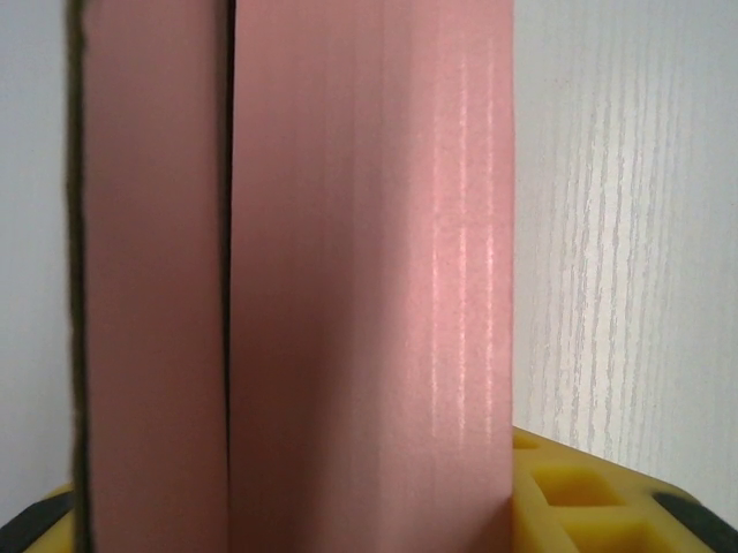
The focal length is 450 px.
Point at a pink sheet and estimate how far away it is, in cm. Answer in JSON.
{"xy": [373, 267], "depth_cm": 5.8}
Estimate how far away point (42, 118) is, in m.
0.189
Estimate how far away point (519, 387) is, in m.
0.165
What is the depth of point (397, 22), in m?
0.059
